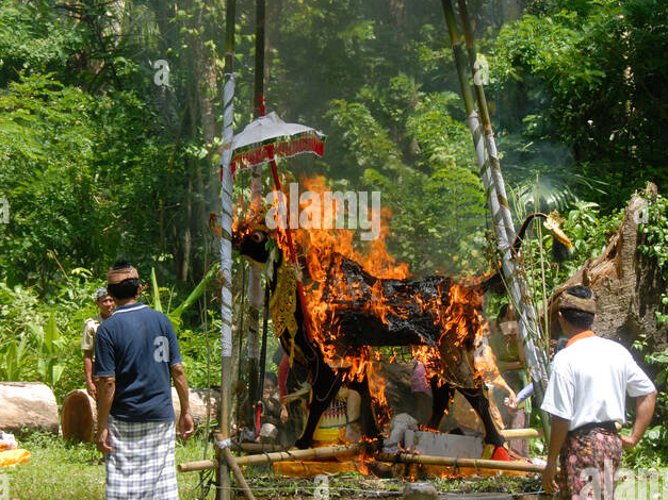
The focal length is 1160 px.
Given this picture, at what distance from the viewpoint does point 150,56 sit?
984 inches

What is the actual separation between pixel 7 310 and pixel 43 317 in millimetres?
652

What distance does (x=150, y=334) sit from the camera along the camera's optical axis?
8100 mm

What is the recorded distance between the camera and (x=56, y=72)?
24749mm

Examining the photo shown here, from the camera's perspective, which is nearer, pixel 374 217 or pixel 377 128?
pixel 374 217

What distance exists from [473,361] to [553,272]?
372cm

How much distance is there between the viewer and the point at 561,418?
673cm

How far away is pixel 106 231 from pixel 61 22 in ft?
21.9

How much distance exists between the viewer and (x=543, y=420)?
1024cm

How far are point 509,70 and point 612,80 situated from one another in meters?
1.66

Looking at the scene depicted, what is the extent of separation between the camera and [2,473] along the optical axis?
1201 cm

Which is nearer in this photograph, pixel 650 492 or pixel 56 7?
pixel 650 492

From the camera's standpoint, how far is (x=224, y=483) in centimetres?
892

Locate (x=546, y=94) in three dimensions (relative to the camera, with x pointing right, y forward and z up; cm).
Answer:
(346, 1906, 255)

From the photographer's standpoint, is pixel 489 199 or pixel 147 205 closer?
pixel 489 199

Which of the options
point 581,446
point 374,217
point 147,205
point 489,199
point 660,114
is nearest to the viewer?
point 581,446

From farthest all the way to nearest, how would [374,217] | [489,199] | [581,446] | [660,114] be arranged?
[660,114] → [374,217] → [489,199] → [581,446]

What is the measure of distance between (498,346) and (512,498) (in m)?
3.83

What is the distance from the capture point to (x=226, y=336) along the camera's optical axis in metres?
9.14

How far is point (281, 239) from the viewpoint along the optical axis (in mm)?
10115

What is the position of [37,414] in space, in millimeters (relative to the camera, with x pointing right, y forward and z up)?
(-3728, 14577, -2071)

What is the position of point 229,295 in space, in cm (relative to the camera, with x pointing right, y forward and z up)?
(-83, 919, -36)

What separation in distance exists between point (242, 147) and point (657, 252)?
18.8 ft
